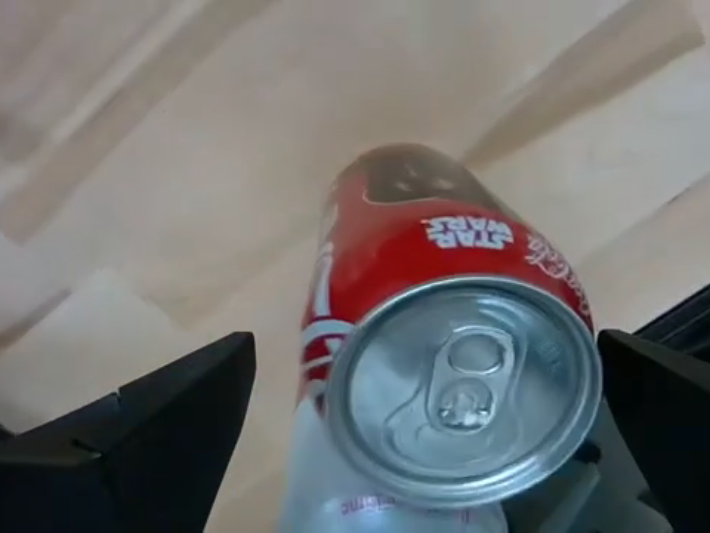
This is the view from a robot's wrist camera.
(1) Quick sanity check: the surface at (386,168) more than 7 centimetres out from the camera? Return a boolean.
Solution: True
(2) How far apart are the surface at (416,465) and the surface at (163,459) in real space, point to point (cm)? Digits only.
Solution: 5.0
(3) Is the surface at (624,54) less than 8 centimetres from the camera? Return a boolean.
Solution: False
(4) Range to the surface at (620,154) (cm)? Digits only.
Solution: 19.6
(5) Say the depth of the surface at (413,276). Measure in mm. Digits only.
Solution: 86
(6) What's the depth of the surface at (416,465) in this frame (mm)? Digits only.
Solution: 98
